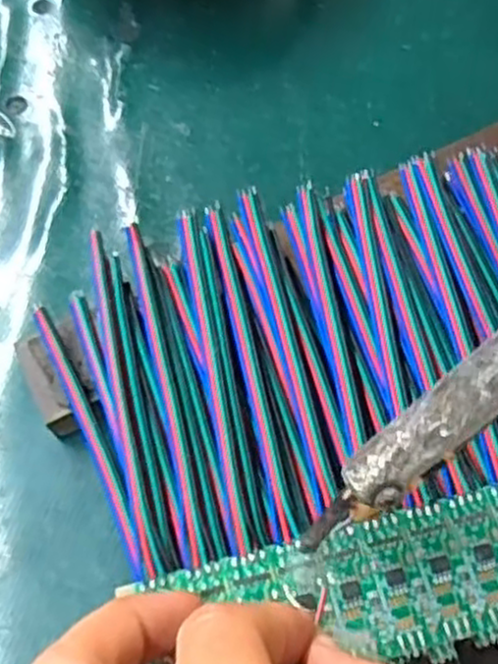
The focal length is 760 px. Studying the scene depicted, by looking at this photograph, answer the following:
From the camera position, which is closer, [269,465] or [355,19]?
[269,465]

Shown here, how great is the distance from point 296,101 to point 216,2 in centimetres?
6.4

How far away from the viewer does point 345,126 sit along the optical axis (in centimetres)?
27.8

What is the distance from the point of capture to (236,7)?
305 millimetres

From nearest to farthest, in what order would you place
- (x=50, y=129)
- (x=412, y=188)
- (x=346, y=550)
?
(x=346, y=550) → (x=412, y=188) → (x=50, y=129)

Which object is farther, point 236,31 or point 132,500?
point 236,31

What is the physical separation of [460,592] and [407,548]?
0.054 ft

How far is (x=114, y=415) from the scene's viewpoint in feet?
0.72

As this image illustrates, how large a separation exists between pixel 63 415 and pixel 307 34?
7.23 inches

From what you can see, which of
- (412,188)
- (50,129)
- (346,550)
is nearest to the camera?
(346,550)

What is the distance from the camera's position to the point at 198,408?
219 mm

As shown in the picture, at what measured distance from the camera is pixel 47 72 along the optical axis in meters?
0.29

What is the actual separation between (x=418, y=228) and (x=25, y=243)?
0.13 m

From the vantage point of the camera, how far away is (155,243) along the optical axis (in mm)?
260

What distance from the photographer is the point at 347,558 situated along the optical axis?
20.6 cm

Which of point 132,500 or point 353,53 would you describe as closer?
point 132,500

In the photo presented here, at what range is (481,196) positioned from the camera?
23.5 cm

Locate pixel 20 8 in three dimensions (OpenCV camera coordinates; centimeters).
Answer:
(-9.5, -13.4, 30.4)

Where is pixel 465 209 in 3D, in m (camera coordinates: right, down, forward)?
(0.069, -0.039, 0.239)

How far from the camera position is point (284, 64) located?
29.2cm

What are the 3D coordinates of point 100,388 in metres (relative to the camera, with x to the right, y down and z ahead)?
(-0.042, 0.016, 0.221)

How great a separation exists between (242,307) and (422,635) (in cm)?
9.8

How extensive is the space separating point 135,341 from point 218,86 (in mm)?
119
